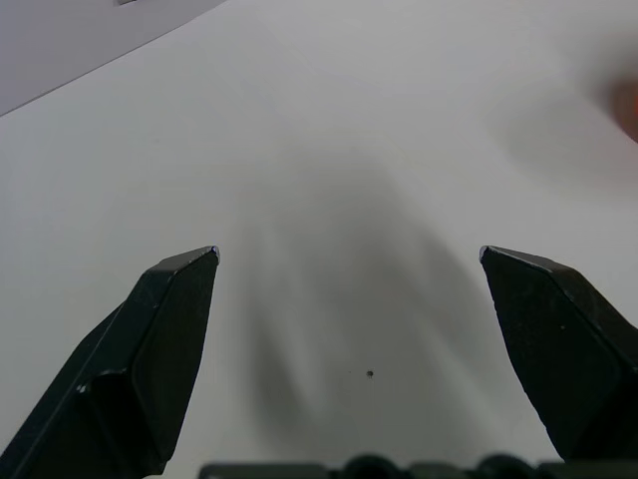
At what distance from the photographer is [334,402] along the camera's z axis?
0.465 feet

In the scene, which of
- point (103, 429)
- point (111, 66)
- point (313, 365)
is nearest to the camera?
point (103, 429)

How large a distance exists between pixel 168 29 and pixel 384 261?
24.1 centimetres

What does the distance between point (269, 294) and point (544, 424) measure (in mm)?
112

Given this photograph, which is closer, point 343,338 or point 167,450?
point 167,450

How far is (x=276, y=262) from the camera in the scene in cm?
17.2

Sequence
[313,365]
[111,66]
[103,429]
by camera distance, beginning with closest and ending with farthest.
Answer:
[103,429] < [313,365] < [111,66]

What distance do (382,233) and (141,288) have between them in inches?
4.48

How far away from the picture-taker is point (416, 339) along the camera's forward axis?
0.145 meters

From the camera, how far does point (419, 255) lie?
160mm

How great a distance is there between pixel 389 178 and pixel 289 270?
6.2 centimetres

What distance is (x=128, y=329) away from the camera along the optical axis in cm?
6.4

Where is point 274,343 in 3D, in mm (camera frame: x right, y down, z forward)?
(-17, 41, 156)

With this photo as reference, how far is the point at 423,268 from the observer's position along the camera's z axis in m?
0.157

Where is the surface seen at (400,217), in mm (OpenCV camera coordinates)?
(36, -10, 170)

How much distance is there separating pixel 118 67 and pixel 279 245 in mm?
200

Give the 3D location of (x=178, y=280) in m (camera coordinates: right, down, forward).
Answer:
(-0.027, 0.008, 0.075)

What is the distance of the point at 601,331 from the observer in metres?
0.063

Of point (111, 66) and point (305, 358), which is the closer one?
point (305, 358)

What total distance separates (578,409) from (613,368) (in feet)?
0.039

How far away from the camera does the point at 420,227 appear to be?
166mm

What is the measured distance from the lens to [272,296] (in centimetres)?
16.5
